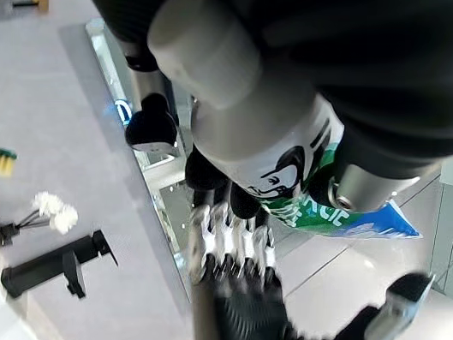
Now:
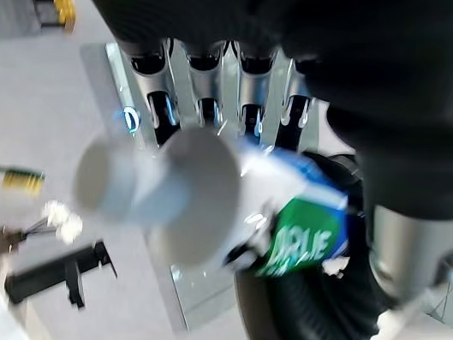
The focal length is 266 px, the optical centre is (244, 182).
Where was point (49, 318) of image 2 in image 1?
[51, 309]
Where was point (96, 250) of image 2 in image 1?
[94, 239]
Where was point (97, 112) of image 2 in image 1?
[82, 97]
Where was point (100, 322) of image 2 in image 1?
[104, 310]
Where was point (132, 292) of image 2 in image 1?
[133, 280]
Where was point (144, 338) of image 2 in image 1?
[149, 324]
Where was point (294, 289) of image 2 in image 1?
hidden
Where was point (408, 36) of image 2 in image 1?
on the gripper
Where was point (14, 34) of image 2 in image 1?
out of view
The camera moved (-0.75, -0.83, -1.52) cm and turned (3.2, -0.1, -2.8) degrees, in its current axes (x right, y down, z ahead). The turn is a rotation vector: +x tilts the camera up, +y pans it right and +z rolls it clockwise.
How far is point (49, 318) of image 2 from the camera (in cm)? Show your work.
In image 1: (51, 309)
Lens distortion: small
Corrected for the turn = (51, 309) rotated by (-3.2, 0.1, 2.8) degrees = (40, 318)
Shift in x = 40 - 49 = -9 px, too small to triangulate
Depth ~ 58.3 cm
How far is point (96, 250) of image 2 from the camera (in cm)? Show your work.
In image 1: (94, 239)
Lens distortion: small
Corrected for the turn = (94, 239) rotated by (-3.2, 0.1, 2.8) degrees = (90, 247)
Shift in x = 90 - 96 = -6 px, too small to triangulate
Depth ~ 54.5 cm
